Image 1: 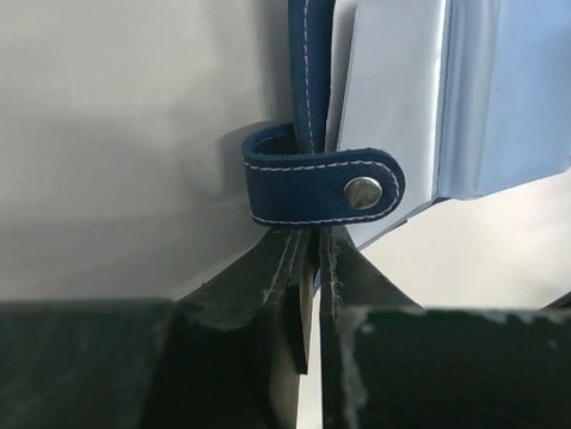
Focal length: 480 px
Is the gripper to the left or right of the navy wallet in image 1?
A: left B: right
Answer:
A
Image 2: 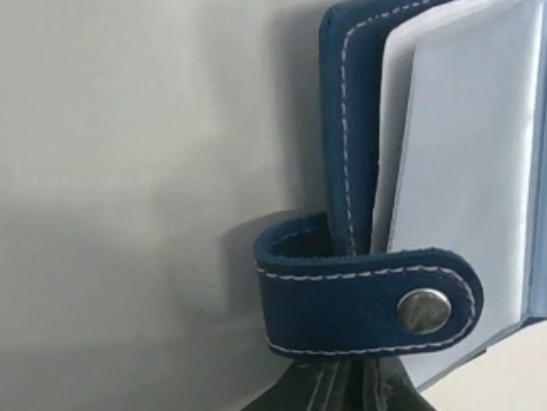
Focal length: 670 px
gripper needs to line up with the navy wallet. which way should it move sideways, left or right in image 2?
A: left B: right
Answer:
B
